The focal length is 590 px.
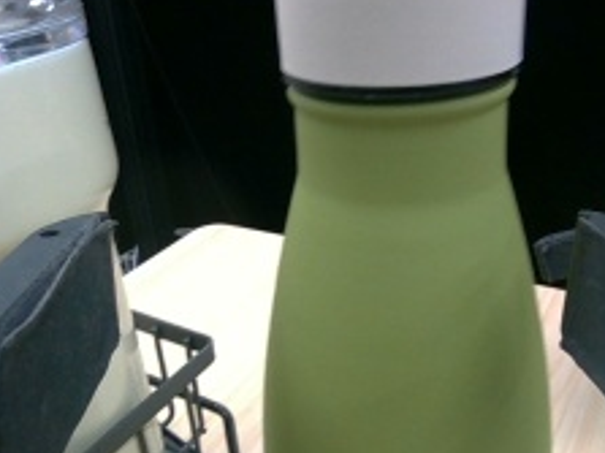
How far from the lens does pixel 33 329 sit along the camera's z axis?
2.82 inches

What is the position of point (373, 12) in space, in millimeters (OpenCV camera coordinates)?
(10, -32, 86)

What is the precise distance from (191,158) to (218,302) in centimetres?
102.2

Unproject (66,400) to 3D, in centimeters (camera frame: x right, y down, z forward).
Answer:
(-3.3, 2.4, 8.2)

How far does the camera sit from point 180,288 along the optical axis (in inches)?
20.15

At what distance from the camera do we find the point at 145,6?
1313mm

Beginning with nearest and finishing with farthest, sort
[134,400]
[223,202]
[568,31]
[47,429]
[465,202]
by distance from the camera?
[47,429] → [465,202] → [134,400] → [568,31] → [223,202]

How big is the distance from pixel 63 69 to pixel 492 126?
12.7 cm

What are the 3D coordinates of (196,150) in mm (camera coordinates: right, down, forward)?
(-261, -188, 1441)

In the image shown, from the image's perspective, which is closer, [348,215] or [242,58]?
[348,215]

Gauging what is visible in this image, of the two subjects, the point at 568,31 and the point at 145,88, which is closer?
the point at 568,31

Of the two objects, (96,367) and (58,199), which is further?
(58,199)

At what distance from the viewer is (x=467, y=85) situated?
0.09 metres

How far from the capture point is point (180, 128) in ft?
4.69

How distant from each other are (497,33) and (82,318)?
76mm

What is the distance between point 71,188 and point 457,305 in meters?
0.12

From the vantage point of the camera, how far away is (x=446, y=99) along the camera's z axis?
9.1 centimetres

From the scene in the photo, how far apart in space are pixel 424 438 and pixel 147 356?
1.158 ft

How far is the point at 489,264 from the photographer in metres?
0.10

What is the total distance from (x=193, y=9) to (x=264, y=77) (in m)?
0.22

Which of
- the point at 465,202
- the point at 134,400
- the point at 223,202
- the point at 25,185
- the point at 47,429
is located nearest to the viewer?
the point at 47,429

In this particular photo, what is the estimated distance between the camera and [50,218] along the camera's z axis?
0.573 ft

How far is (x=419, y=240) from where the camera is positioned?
0.10m
